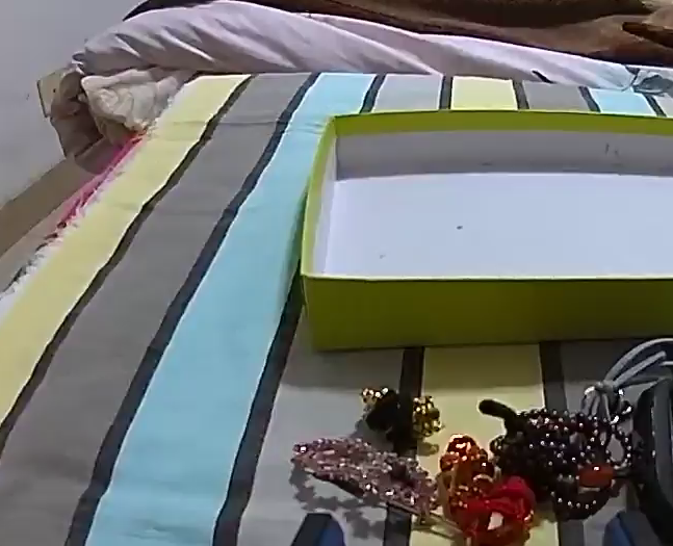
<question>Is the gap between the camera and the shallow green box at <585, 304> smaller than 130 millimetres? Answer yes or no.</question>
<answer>no</answer>
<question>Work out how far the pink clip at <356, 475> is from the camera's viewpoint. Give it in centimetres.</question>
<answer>19.3</answer>
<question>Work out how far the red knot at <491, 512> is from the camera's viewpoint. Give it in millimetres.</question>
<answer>160</answer>
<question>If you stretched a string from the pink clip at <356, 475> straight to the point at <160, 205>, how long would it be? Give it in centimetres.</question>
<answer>21.1</answer>
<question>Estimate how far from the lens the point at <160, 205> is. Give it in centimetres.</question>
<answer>34.6</answer>
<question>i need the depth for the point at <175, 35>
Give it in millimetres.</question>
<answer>702</answer>
